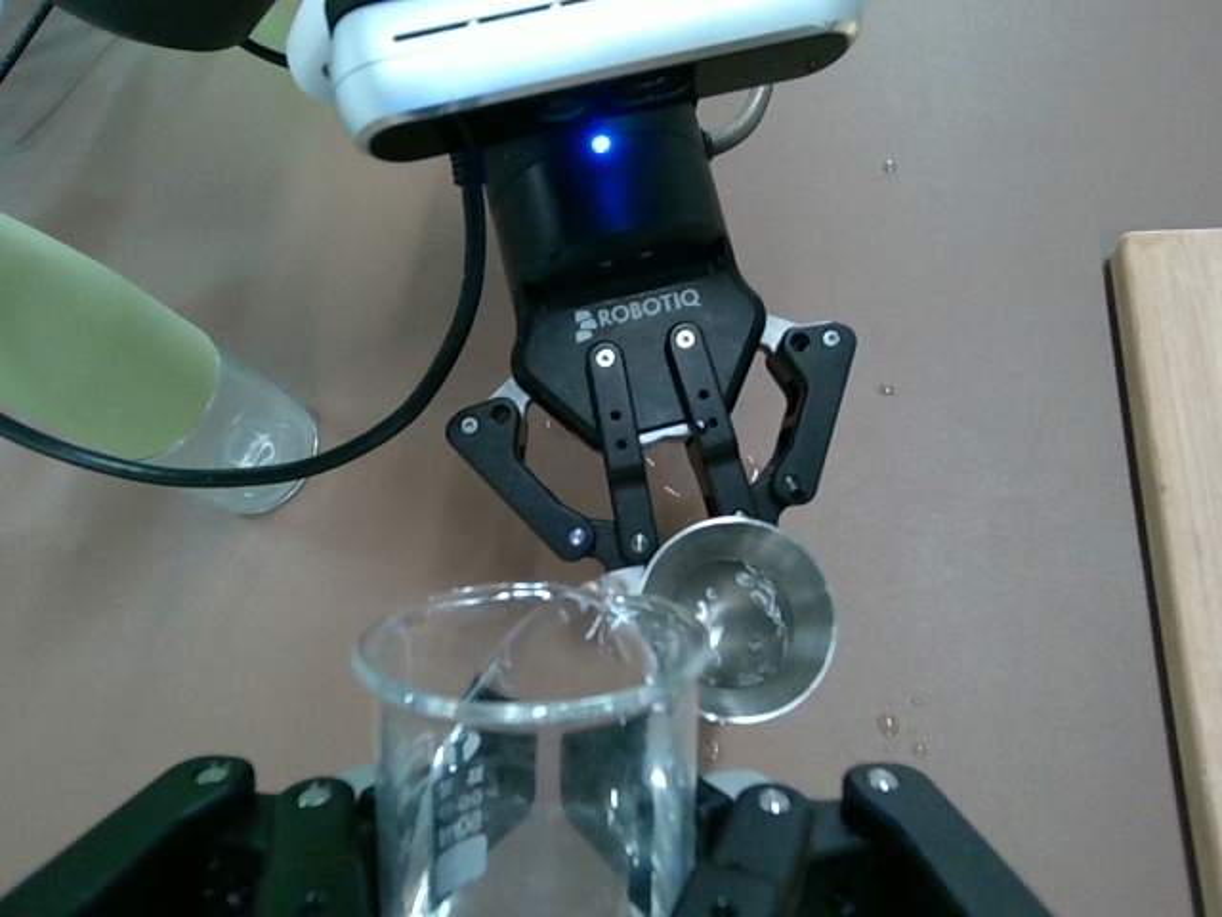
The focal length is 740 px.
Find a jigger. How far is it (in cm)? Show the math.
Pixel: (749, 616)
Endpoints: (703, 521), (793, 707)
Size in the image = √((793 − 703)² + (707 − 521)²) = 207 px
True size ≈ 5.0 cm
Depth = focal length × true size ÷ size in the image = 740 × 5.0 ÷ 207 = 17.9 cm
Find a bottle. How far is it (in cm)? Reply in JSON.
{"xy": [115, 363], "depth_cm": 29.7}
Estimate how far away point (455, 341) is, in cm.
25.3
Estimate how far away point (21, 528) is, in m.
0.442
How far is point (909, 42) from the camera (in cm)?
43.5
